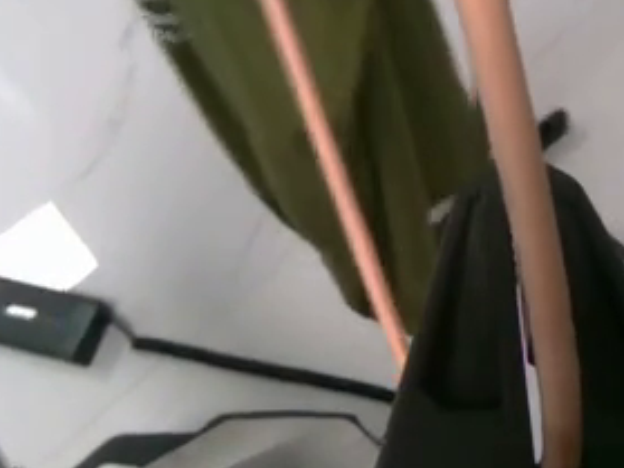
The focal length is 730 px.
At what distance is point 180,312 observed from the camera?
4.007ft

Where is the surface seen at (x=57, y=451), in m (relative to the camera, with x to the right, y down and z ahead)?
(-0.364, 0.316, 1.165)

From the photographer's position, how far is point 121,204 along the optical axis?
1.316 metres

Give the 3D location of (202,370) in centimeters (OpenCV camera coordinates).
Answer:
(-16.1, 20.8, 118.1)

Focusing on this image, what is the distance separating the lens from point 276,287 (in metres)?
1.200

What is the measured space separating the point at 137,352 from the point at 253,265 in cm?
22.0

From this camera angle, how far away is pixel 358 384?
3.633 ft

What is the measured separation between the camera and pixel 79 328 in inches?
47.82

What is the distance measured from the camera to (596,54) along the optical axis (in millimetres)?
1240

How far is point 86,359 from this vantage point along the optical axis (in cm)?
121.1

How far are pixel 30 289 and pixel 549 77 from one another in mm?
932

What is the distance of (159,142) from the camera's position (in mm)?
1354

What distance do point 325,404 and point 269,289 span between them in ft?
0.681

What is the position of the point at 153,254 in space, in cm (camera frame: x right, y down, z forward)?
(-25.2, 3.1, 126.9)

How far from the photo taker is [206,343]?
3.914 feet

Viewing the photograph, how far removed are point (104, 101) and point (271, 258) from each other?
459mm

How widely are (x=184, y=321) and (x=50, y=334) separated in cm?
20.0

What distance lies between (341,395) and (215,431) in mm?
268
